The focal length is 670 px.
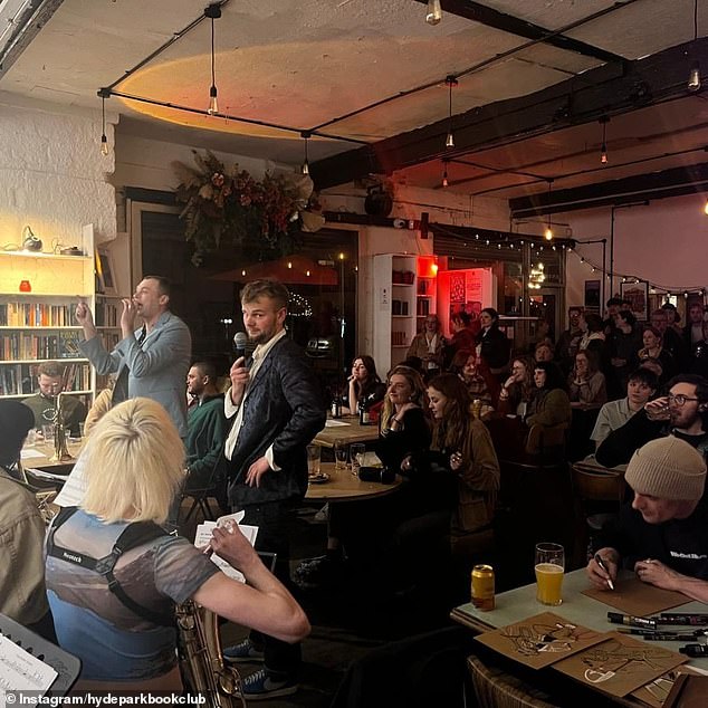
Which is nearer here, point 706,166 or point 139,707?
point 139,707

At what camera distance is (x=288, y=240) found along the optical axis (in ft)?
13.8

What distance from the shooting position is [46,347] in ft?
6.06

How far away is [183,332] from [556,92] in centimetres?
359

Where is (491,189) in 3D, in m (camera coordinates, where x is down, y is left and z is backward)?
(-1.97, -1.65, -8.02)

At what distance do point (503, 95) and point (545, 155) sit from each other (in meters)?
2.21

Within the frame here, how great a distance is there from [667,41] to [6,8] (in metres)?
3.23

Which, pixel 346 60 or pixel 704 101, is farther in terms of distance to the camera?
pixel 704 101

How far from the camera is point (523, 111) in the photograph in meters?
4.58

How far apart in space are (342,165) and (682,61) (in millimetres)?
3140

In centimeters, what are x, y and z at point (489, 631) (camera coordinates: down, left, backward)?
(66, -32, -160)

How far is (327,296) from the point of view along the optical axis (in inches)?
192

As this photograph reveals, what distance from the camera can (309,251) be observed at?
18.6ft

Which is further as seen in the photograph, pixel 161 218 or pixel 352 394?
pixel 352 394

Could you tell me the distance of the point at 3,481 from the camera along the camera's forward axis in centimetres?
135

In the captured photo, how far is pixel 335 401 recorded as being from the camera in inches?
174

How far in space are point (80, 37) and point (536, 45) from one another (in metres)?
2.43

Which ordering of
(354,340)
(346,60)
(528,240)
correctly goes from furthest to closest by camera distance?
(528,240)
(354,340)
(346,60)

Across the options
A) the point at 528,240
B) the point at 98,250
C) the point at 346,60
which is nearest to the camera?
the point at 98,250

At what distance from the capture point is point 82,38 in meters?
3.51

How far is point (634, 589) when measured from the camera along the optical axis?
1.84 m

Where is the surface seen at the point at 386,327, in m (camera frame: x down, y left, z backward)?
(-0.28, -0.35, -7.08)

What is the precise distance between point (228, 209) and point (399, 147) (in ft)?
7.53
